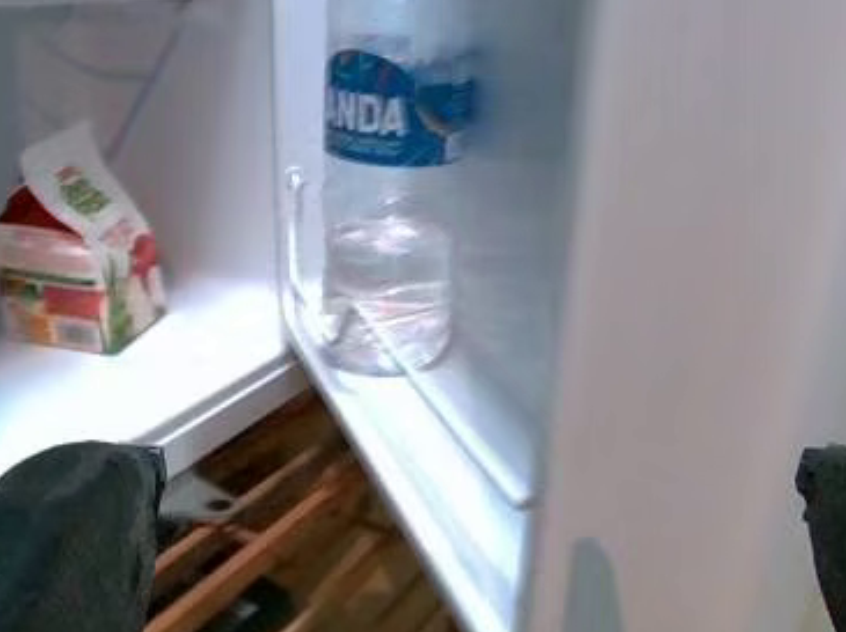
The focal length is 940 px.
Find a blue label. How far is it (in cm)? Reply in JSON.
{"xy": [392, 116], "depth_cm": 40.6}
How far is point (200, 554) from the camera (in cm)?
44.6
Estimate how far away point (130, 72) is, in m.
0.58
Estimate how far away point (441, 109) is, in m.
0.41
